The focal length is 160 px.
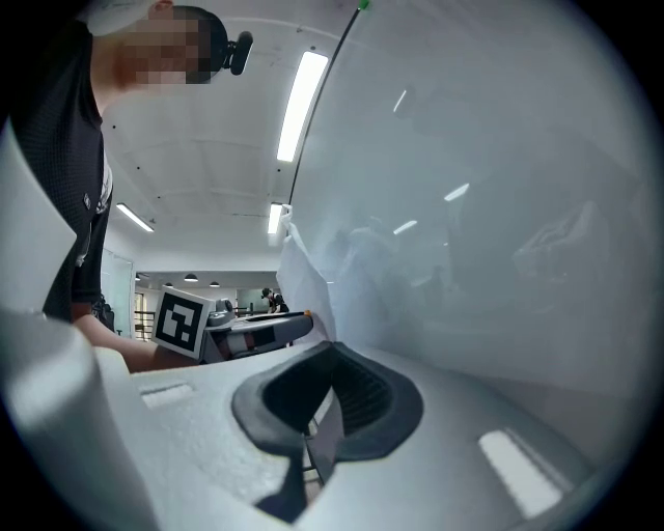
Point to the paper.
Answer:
[305, 279]

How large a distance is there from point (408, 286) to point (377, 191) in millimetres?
81

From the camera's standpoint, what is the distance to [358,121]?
0.140 meters

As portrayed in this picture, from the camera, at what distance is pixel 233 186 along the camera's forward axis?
298.8 centimetres

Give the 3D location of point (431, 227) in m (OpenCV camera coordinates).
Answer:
(0.054, -0.020, 0.077)

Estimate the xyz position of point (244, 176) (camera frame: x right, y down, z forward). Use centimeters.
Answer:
(-186.9, -184.1, 280.7)

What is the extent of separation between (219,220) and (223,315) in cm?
523.9

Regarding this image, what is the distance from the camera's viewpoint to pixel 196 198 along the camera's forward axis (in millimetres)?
3034

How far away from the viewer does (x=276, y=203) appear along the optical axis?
258.2 cm

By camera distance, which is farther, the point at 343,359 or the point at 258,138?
the point at 258,138

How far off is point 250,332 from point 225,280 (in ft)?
18.820

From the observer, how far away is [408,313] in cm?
9.3

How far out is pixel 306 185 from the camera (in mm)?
397

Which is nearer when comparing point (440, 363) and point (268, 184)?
point (440, 363)

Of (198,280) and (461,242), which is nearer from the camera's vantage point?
(461,242)

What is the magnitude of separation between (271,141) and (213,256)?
3.626 m

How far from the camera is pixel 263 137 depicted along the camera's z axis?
2096 millimetres

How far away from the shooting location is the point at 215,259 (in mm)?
4024
